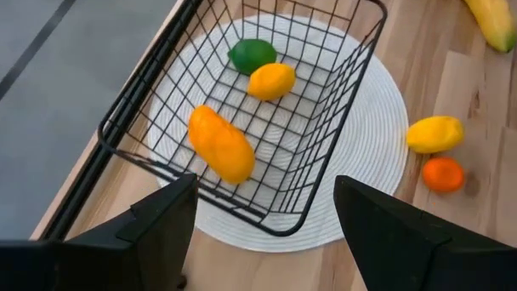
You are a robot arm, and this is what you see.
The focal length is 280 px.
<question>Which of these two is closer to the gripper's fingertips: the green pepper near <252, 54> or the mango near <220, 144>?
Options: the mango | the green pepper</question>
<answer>the mango</answer>
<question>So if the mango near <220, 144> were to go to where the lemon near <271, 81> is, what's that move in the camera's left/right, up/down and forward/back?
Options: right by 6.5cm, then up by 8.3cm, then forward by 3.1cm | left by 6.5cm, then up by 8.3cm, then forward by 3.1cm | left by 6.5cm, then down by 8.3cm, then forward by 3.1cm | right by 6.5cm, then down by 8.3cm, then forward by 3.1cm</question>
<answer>right by 6.5cm, then up by 8.3cm, then forward by 3.1cm</answer>
